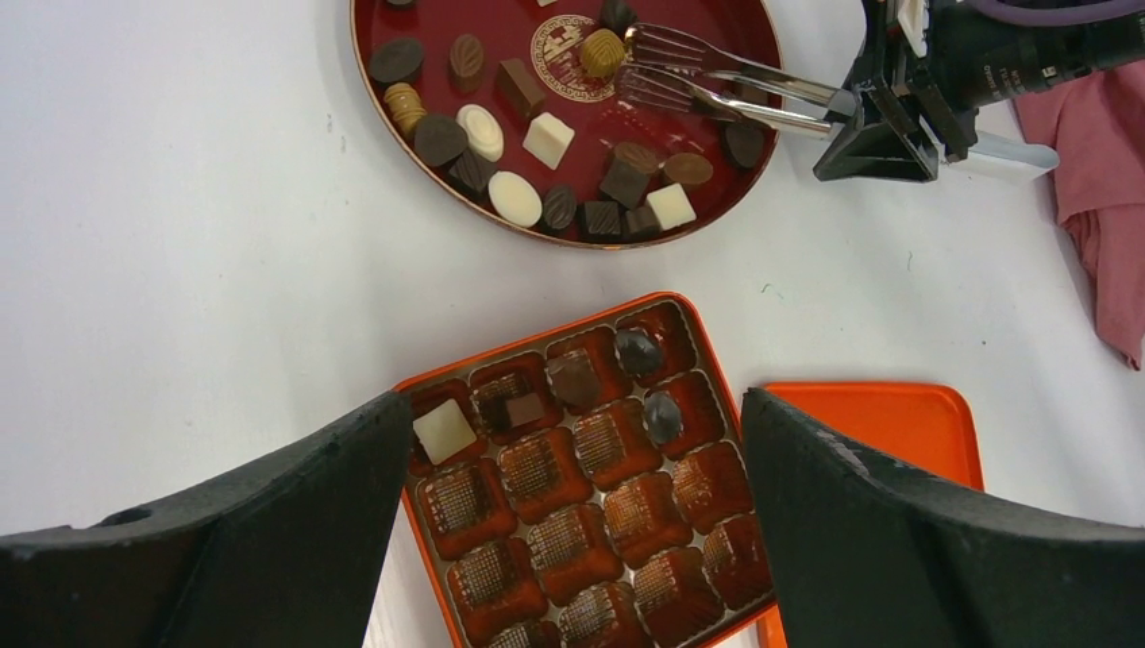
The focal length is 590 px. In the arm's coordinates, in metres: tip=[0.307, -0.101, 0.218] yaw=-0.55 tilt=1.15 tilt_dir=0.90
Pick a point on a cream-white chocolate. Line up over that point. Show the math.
Cream-white chocolate: pixel (550, 134)
Going straight down, the gripper lands at: (496, 441)
Error right in the image: about 0.028 m
Error up in the image: about 0.190 m
Image right, in the arm's axes = (cos(yaw), sin(yaw)) = (cos(-0.55), sin(-0.55)) = (0.853, -0.523)
Image up, in the arm's axes = (-sin(yaw), cos(yaw)) = (0.523, 0.853)
Move = error right * image right + error up * image up = 0.028 * (0.853, -0.523) + 0.190 * (0.523, 0.853) = (0.123, 0.147) m
Target = tip + move = (0.307, -0.101) + (0.123, 0.147) = (0.430, 0.046) m
Distance to move = sqrt(0.123^2 + 0.147^2) = 0.192 m
Lined up before moving (within 0.02 m)? 0.192 >= 0.02, so no
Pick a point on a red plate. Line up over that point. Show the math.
Red plate: pixel (609, 122)
Going straight down, the gripper lands at: (496, 441)
Error right in the image: about 0.075 m
Error up in the image: about 0.221 m
Image right, in the arm's axes = (cos(yaw), sin(yaw)) = (cos(-0.55), sin(-0.55)) = (0.853, -0.523)
Image up, in the arm's axes = (-sin(yaw), cos(yaw)) = (0.523, 0.853)
Move = error right * image right + error up * image up = 0.075 * (0.853, -0.523) + 0.221 * (0.523, 0.853) = (0.180, 0.149) m
Target = tip + move = (0.307, -0.101) + (0.180, 0.149) = (0.487, 0.048) m
Distance to move = sqrt(0.180^2 + 0.149^2) = 0.234 m
Lined up before moving (within 0.02 m)? 0.234 >= 0.02, so no
